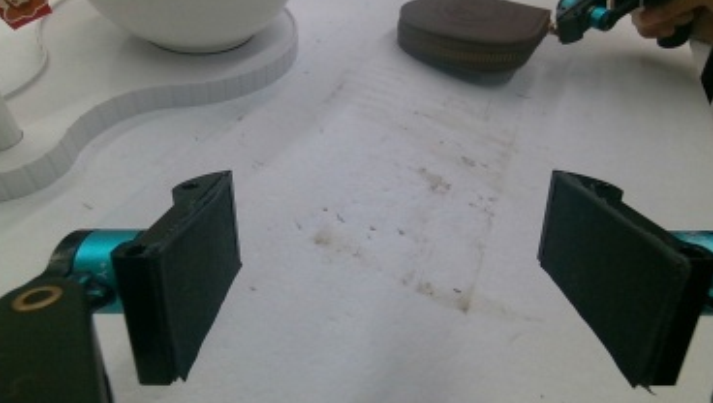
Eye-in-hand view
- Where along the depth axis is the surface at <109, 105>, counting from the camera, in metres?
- Approximately 0.225 metres.
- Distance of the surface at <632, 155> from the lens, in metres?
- I'd estimate 0.287 metres.
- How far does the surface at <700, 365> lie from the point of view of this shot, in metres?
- Roughly 0.178 metres.
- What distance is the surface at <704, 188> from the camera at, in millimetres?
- 273 millimetres.
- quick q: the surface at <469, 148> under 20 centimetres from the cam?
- no
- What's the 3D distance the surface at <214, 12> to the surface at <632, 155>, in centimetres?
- ~28.5 centimetres
